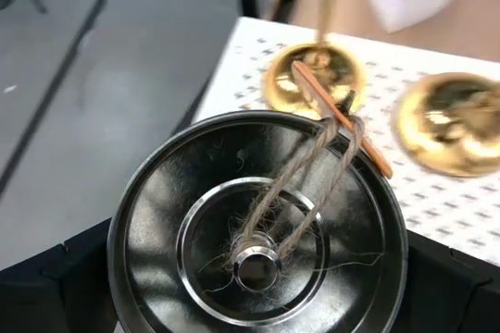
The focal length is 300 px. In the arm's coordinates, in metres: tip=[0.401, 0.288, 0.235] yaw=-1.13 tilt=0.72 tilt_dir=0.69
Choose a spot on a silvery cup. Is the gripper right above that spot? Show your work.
Silvery cup: pixel (259, 222)
Spot straight below the gripper: (243, 221)
Offset right in the image ≈ 0.008 m
Offset up in the image ≈ -0.005 m
Image right, in the arm's axes = (cos(yaw), sin(yaw)) = (cos(-1.13), sin(-1.13)) = (0.427, -0.904)
Image up, in the arm's axes = (-sin(yaw), cos(yaw)) = (0.904, 0.427)
Move = offset right × image right + offset up × image up = 0.008 × (0.427, -0.904) + (-0.005) × (0.904, 0.427) = (-0.001, -0.009) m
New position = tip + move = (0.401, 0.288) + (-0.001, -0.009) = (0.400, 0.279) m
Length of the move = √((-0.001)² + (-0.009)²) = 0.009 m
Lined up (within 0.02 m)? 0.009 < 0.02, so yes
